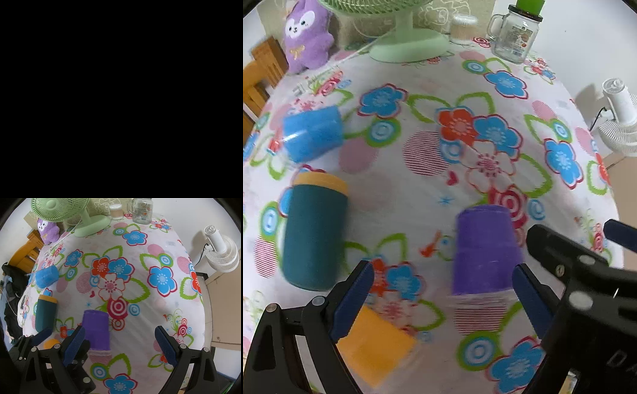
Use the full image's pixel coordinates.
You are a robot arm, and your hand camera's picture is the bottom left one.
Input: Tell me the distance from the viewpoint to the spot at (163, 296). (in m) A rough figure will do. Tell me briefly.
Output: Roughly 0.20 m from the viewpoint.
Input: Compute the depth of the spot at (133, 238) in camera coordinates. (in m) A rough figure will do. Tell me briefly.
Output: 0.26 m or so.
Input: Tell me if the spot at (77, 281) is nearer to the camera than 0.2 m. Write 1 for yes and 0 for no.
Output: 0
